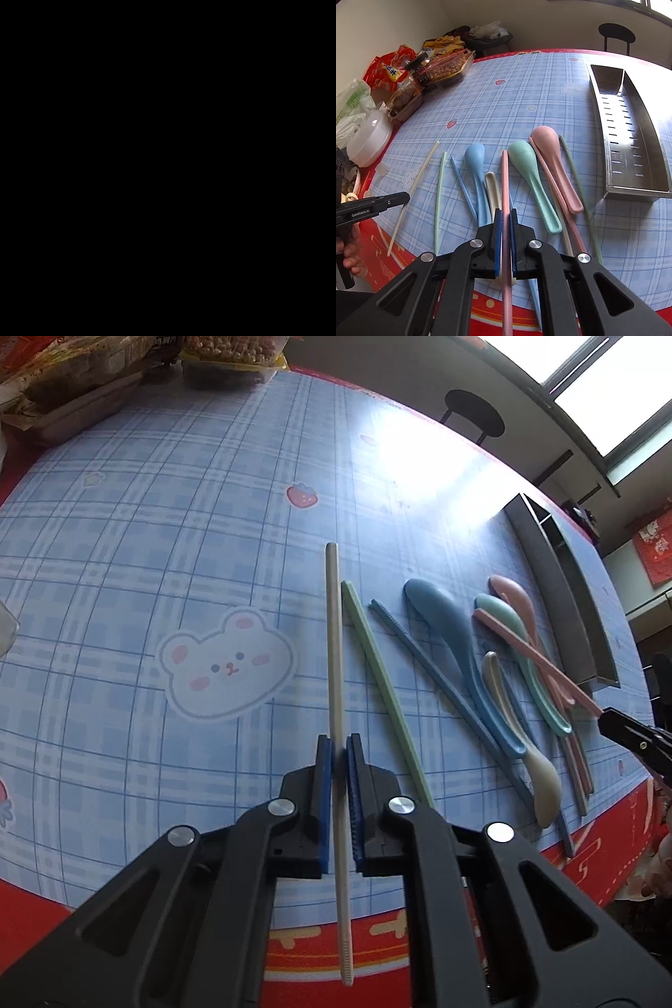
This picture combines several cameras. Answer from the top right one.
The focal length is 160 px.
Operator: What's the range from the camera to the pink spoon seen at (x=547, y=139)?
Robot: 0.211 m.
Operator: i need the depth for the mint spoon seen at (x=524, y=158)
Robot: 0.207 m.
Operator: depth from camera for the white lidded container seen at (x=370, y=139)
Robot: 0.335 m.
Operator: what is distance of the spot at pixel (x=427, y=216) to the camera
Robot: 0.229 m.
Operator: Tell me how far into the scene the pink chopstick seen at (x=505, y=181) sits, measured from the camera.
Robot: 0.163 m.
